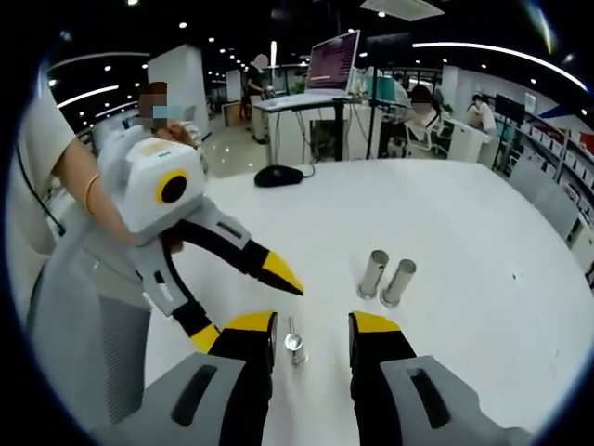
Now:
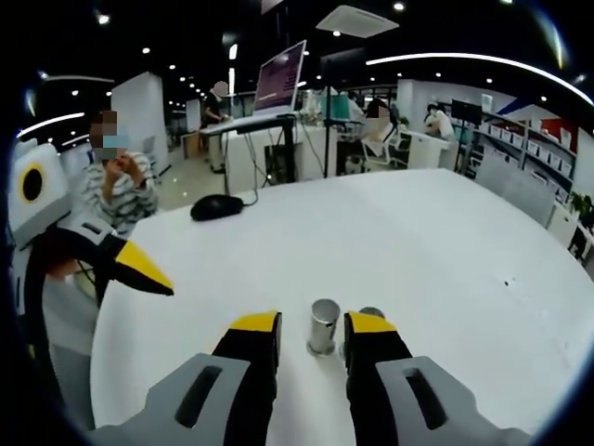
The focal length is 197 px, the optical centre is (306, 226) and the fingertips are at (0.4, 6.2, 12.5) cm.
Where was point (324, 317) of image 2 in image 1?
[378, 260]
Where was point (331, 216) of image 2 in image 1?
[379, 196]
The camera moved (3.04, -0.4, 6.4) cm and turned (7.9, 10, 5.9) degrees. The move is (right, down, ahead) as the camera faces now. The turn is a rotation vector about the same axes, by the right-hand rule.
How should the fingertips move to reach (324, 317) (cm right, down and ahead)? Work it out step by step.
Match in image 1: (378, 260)
Lens distortion: too large to triangulate
Estimated depth ≈ 11.5 cm
Right of the camera ≈ 1.1 cm
Down from the camera ≈ 5.7 cm
From the fingertips = (right, down, depth) - fingertips = (1.1, 5.7, 11.5) - (0.4, 6.2, 12.5) = (0.7, -0.5, -1.0) cm
Is that point where the fingertips would close? yes
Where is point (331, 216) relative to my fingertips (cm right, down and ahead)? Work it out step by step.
Match in image 1: (379, 196)
Lens distortion: small
Corrected for the turn = (379, 196) rotated by (-7.9, -10, -5.9) degrees = (339, 219)
Parallax in x = 339 - 331 = 8 px, too small to triangulate
Estimated depth ≈ 34.7 cm
Right of the camera = (x - centre x) · depth / focal length = (331 - 306) · 34.7 / 197 = 4.4 cm
Down from the camera = (y - centre y) · depth / focal length = (216 - 226) · 34.7 / 197 = -1.8 cm
From the fingertips = (right, down, depth) - fingertips = (4.4, -1.8, 34.7) - (0.4, 6.2, 12.5) = (4.0, -8.0, 22.2) cm
Is that point where the fingertips would close? no
